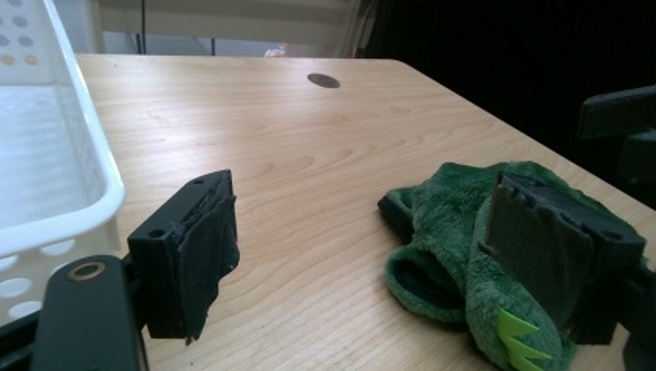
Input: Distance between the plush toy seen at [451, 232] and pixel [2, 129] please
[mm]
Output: 326mm
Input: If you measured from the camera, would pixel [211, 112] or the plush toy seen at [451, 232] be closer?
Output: The plush toy seen at [451, 232]
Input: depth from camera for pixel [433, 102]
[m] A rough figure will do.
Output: 0.53m
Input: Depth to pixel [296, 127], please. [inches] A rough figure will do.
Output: 14in
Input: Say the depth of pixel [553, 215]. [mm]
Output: 74mm
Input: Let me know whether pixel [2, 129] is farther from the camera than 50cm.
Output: No
